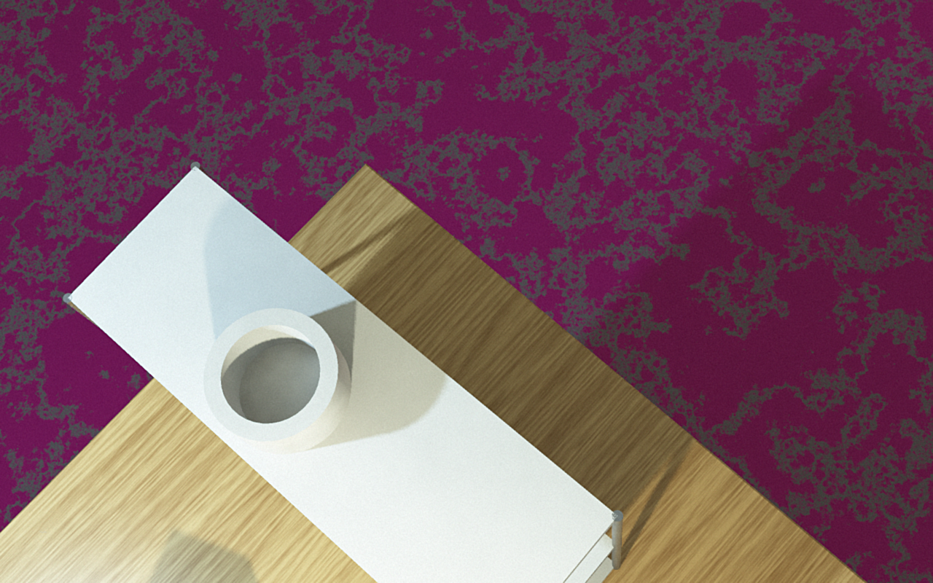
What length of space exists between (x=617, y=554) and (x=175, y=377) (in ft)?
1.361

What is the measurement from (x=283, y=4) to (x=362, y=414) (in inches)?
70.89

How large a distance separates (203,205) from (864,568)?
1486mm

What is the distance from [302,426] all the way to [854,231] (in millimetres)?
1623

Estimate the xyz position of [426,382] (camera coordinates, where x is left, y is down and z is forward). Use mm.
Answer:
(31, 71, 932)

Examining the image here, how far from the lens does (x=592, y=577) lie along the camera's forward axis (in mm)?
1177

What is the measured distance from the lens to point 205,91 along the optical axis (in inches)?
98.85

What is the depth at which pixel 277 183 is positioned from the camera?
242.2cm

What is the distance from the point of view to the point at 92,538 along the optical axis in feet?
4.135

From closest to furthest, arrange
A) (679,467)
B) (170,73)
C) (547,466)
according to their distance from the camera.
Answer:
(547,466), (679,467), (170,73)

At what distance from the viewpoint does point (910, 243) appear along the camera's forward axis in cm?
223.3

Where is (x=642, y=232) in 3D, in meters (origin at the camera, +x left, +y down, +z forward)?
(-0.335, -0.113, 2.300)

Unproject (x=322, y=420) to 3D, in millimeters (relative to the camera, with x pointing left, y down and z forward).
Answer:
(106, 95, 893)

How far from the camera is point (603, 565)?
118.0 centimetres

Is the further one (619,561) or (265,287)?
(619,561)

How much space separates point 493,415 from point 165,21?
191.1cm

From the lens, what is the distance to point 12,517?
225.8 cm

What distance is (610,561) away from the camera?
3.872ft

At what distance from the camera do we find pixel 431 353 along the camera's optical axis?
1284 mm

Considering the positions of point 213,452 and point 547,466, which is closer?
point 547,466

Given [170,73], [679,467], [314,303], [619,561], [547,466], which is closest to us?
[547,466]

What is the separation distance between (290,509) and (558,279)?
112.8cm

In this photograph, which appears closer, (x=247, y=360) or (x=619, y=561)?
(x=247, y=360)
